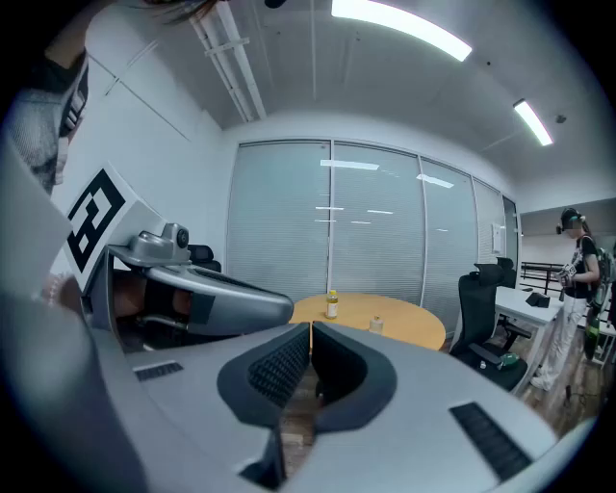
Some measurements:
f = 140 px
The distance between the lens and pixel <323, 282> is 5 feet.
From the camera's viewpoint, the farther of pixel <313, 265> and pixel <387, 319> is pixel <313, 265>.
The range from the camera to pixel <392, 233> is 5 feet.
Pixel <439, 234> sits 5 feet from the camera.
From where the picture was taken, pixel <393, 243> is about 5 feet away.
The distance between the lens and pixel <265, 192> is 5 feet.
The actual distance between pixel <387, 319> and pixel <313, 265> is close to 3 feet.
